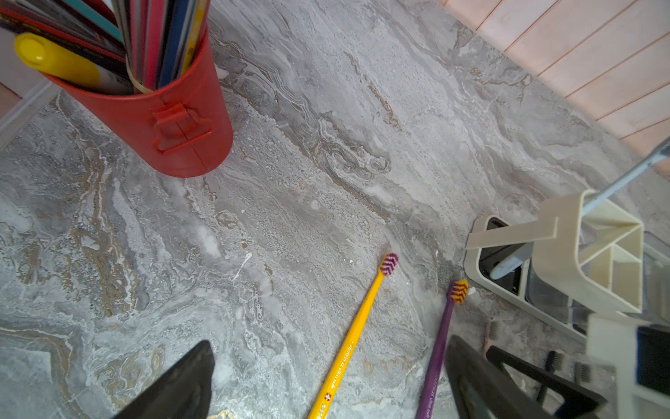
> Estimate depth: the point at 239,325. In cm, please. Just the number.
22.0
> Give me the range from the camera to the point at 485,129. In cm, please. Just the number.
34.3
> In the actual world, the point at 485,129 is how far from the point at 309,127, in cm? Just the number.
26.3
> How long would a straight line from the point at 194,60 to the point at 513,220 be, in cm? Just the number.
39.4
